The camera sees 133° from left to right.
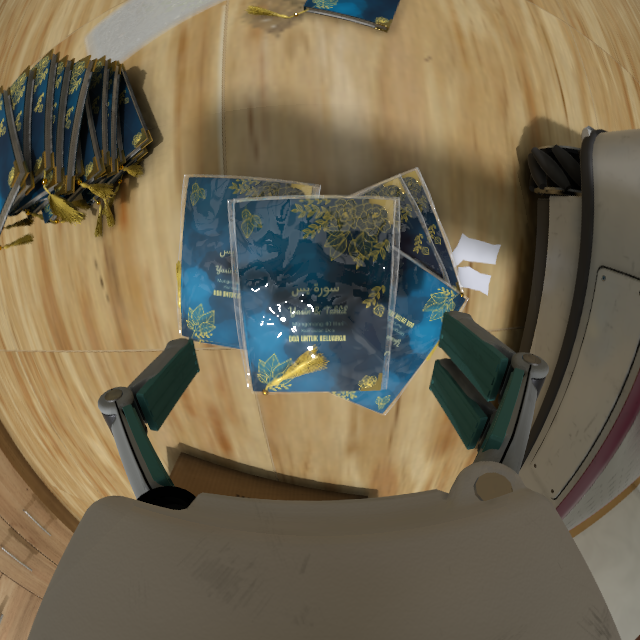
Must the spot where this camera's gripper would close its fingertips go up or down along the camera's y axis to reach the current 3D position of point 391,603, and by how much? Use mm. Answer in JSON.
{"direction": "down", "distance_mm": 16}

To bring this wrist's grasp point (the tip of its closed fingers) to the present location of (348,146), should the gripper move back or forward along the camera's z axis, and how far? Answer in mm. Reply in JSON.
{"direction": "forward", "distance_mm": 129}

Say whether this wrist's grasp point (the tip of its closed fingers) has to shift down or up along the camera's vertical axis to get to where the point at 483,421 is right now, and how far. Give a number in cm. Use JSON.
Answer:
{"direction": "down", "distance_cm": 2.2}

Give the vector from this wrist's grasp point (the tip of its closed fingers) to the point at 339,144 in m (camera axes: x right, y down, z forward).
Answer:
(0.023, -0.208, 0.128)

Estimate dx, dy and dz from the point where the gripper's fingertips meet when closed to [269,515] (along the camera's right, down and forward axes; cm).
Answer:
(-0.6, 1.4, -9.4)

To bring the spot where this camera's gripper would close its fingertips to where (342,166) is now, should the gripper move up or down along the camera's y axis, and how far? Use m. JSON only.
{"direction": "up", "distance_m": 0.184}

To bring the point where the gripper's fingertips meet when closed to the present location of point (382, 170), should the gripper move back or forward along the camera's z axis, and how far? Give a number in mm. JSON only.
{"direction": "forward", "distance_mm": 139}

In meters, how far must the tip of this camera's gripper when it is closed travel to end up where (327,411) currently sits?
0.277

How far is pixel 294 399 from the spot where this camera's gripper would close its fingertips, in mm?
263

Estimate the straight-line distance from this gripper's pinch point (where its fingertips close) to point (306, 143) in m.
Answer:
0.245

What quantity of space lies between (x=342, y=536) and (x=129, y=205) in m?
0.387

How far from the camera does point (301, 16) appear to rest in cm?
18.8

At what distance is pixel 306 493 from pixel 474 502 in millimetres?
495

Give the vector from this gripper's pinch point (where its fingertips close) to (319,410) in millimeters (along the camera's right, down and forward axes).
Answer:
(1, 113, 250)

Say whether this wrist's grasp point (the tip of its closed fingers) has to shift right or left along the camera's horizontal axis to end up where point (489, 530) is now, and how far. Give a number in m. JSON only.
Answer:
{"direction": "right", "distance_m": 0.025}

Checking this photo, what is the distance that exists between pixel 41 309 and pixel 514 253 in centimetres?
77.3

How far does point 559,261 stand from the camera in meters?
0.216

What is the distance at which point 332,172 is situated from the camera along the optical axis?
0.884 feet

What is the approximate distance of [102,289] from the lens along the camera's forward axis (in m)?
0.309

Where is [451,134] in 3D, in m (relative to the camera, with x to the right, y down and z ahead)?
(0.156, -0.220, 0.249)
